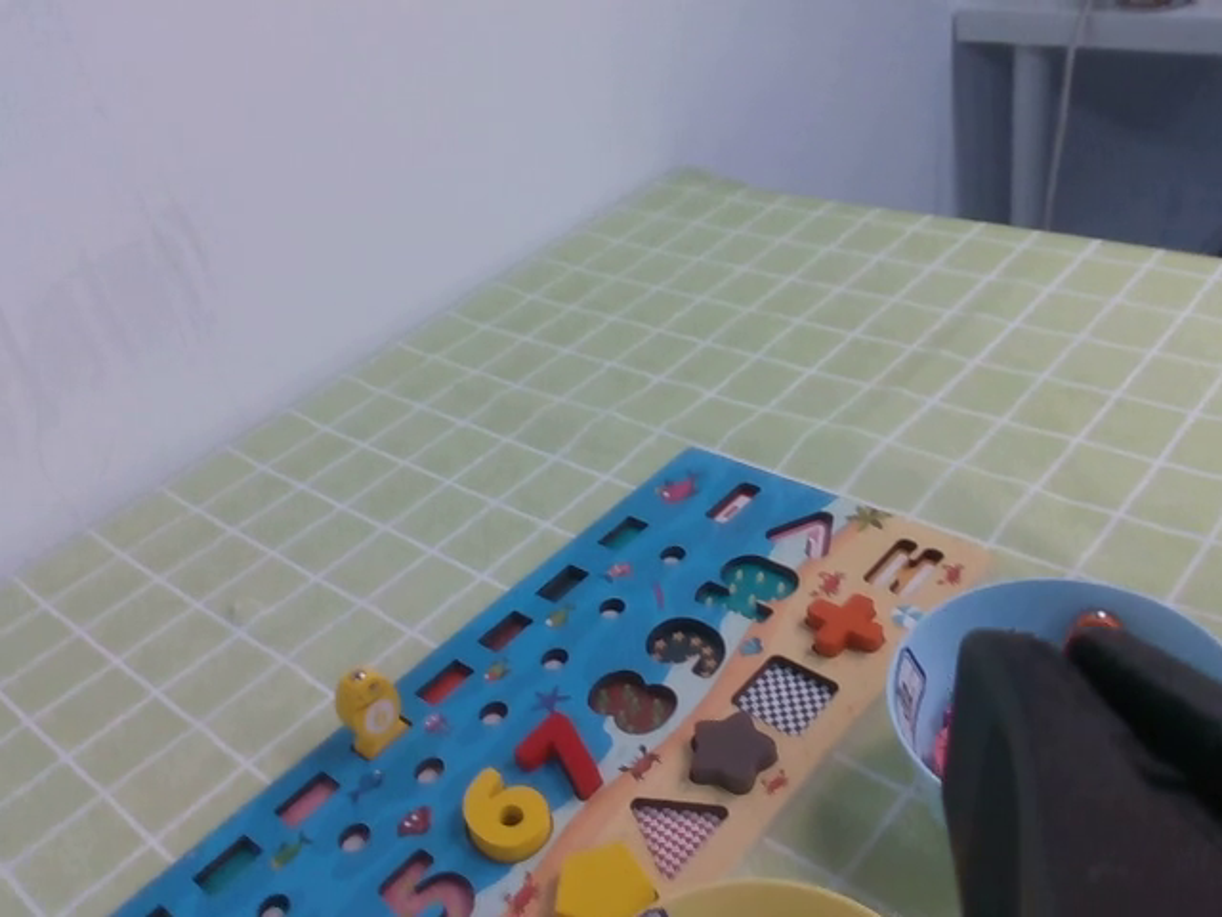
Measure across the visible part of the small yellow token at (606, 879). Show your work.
Actual size ≈ 3.1 cm
Opposite edges: (560, 879), (648, 879)
Size in the image = 648 - 560 = 88 px
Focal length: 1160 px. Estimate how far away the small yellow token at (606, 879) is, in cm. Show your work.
Distance from the camera = focal length · actual size / size in the image = 1160 · 3.1 / 88 = 40.9 cm
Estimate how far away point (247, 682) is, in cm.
56.2
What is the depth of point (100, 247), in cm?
67.4
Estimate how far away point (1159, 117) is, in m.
1.313
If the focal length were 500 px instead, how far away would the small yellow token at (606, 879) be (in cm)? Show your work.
Distance from the camera = focal length · actual size / size in the image = 500 · 3.1 / 88 = 17.6 cm
